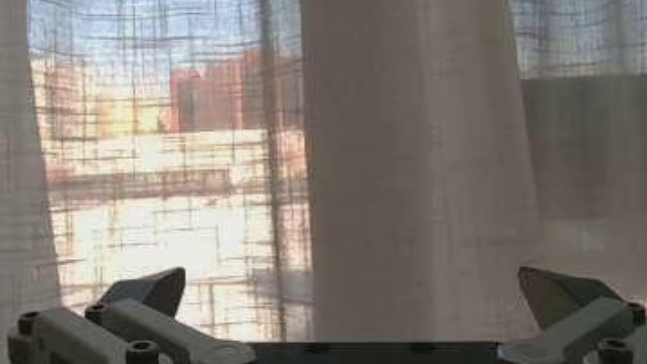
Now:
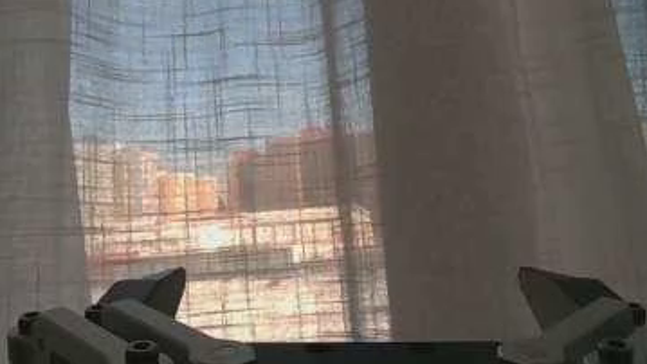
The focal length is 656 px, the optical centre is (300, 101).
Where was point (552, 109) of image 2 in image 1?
[446, 23]
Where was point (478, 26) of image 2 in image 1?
out of view
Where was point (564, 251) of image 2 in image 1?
[447, 139]
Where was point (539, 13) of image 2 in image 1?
out of view
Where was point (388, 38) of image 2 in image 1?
out of view
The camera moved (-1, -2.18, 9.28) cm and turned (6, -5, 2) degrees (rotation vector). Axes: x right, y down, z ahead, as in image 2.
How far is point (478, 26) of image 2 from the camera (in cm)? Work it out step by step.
Same point in image 1: out of view, so can't triangulate
Depth by eye ≈ 52.5 cm
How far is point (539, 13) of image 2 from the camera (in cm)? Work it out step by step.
Same point in image 1: out of view, so can't triangulate
Depth by eye ≈ 52.8 cm
